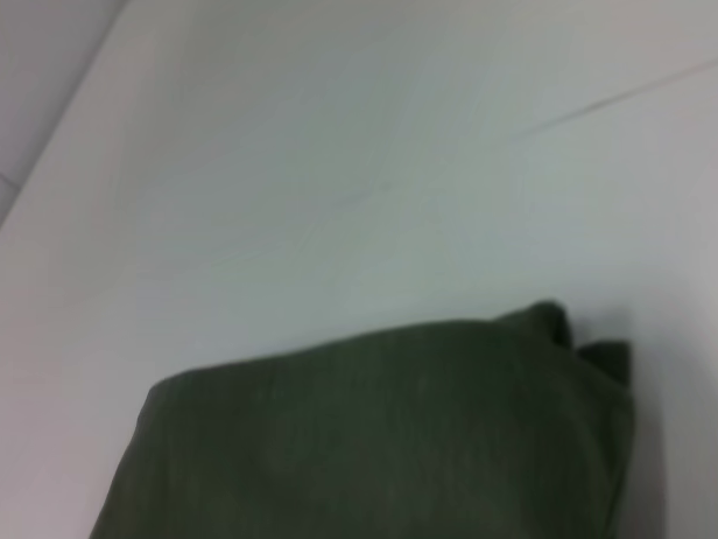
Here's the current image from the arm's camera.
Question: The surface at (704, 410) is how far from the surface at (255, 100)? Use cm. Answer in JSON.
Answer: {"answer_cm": 43.5}

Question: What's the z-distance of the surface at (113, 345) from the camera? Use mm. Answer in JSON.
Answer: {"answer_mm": 489}

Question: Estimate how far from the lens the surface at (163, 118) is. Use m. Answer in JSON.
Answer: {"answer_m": 0.683}

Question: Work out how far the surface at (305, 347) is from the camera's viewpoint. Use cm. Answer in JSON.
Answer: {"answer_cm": 35.5}

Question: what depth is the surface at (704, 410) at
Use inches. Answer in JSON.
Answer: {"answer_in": 8.5}

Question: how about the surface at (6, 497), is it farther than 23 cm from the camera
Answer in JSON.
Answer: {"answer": true}

